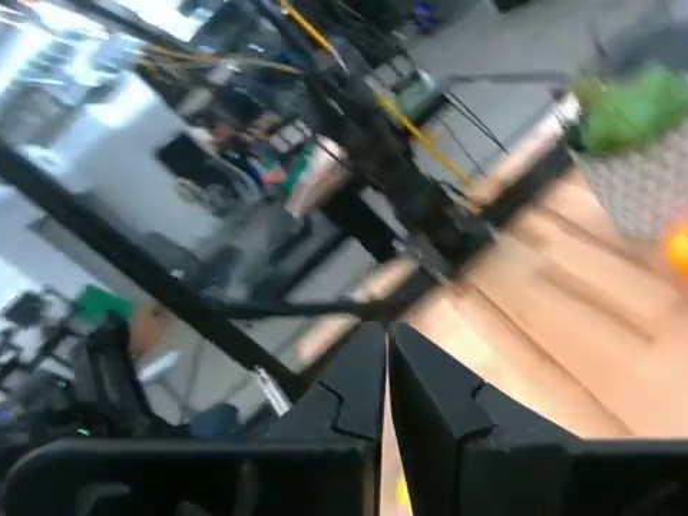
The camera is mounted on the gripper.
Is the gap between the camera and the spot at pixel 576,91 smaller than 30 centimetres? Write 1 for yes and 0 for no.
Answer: 0
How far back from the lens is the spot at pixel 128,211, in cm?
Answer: About 487.2 centimetres.
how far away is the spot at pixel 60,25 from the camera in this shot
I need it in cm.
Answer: About 410.2 centimetres from the camera.
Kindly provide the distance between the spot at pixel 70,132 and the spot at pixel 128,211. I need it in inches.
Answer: 36.6 inches or so.
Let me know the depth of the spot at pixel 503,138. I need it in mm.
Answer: Roughly 3092 millimetres from the viewpoint.
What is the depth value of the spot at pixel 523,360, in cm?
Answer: 53.9 centimetres from the camera.
